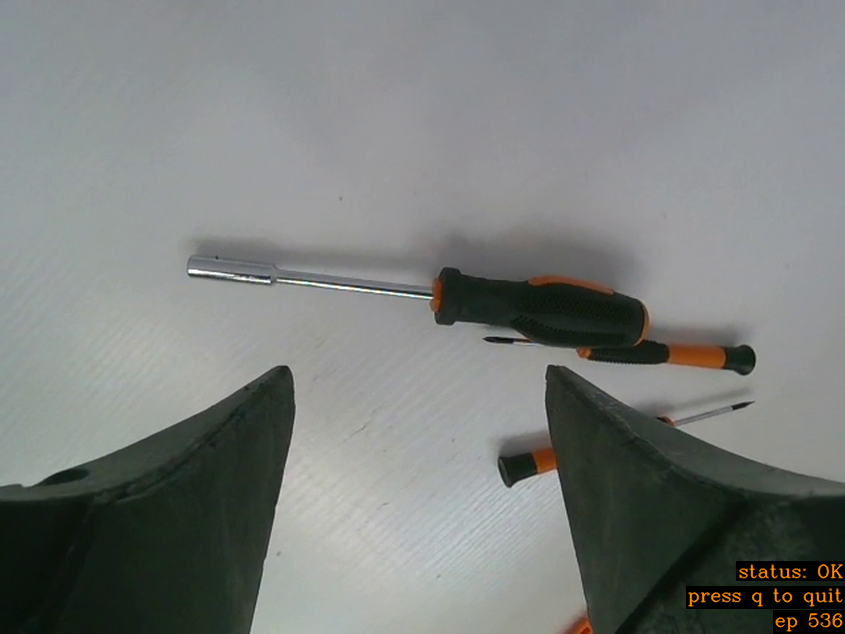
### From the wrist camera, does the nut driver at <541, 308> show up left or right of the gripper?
Right

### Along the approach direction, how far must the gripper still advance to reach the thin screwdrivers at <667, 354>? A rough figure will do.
0.07 m

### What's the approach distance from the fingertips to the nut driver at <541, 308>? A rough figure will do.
0.06 m

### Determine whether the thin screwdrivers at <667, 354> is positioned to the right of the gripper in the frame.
Yes

